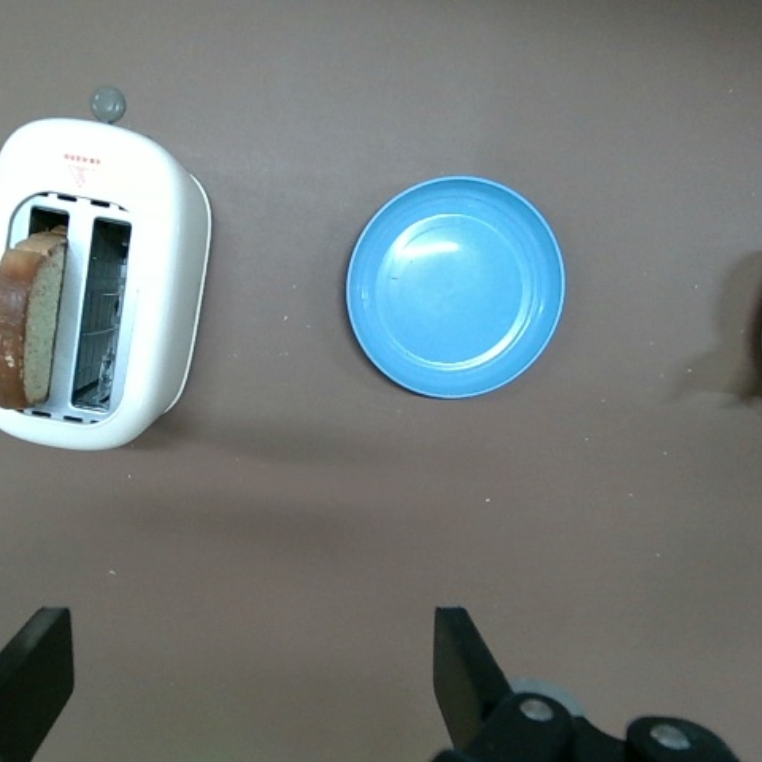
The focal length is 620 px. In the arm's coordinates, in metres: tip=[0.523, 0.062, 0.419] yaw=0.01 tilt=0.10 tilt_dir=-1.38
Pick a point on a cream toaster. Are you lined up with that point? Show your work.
Cream toaster: at (92, 288)
Where the gripper would land: (275, 371)
Error right in the image ~ -0.122 m
Error up in the image ~ 0.085 m
Image right, in the arm's axes = (cos(yaw), sin(yaw)) = (cos(0.01), sin(0.01)) = (1.000, 0.010)
Image up, in the arm's axes = (-sin(yaw), cos(yaw)) = (-0.010, 1.000)
Move = error right * image right + error up * image up = -0.122 * (1.000, 0.010) + 0.085 * (-0.010, 1.000) = (-0.123, 0.084) m
Goal = tip + move = (0.523, 0.062) + (-0.123, 0.084) = (0.400, 0.146) m
Length of the move = sqrt((-0.123)**2 + 0.084**2) = 0.149 m
Lined up (within 0.02 m)? 0.149 >= 0.02, so no
